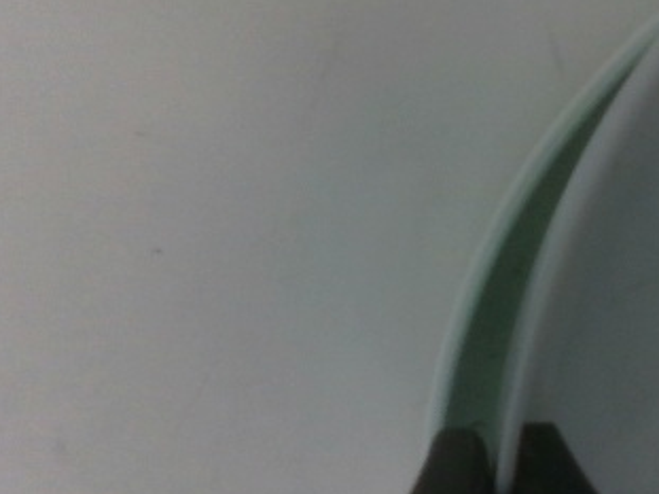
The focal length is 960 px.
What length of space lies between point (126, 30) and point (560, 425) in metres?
0.088

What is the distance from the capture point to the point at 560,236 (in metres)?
0.148

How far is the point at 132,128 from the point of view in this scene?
151mm

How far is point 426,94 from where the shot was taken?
0.154 m

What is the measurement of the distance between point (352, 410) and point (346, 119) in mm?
49

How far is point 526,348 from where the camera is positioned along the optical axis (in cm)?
14.6

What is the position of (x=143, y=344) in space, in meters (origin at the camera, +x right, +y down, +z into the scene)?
(-0.029, 0.015, 0.158)

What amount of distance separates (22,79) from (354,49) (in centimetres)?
4.9

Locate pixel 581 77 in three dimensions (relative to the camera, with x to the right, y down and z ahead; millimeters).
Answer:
(42, -28, 156)

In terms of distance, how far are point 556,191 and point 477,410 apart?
38mm

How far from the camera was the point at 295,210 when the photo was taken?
156mm

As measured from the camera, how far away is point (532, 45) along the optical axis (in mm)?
154

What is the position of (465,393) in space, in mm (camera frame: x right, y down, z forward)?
(23, 25, 159)

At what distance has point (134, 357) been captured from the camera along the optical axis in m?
0.158

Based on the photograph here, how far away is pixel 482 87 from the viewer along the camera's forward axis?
0.155 metres

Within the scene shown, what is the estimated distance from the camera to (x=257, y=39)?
0.493ft

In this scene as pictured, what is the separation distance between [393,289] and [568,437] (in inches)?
1.49

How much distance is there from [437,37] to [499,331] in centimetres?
4.9

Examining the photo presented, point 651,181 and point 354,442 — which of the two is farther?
point 354,442
